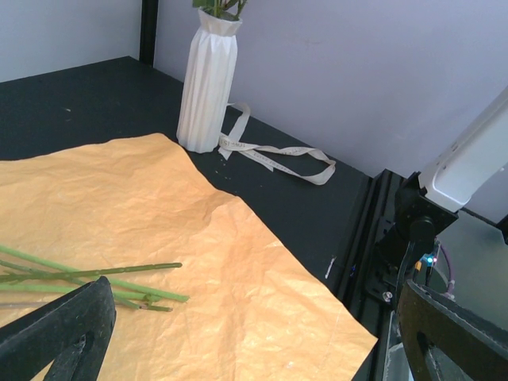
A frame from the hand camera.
Left or right of the gripper: the orange paper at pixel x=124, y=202?
The orange paper? left.
I need the approach-axis distance from the fingertips to the orange paper. (Unit: cm) No need to be exact.
33 cm in the pointing direction.
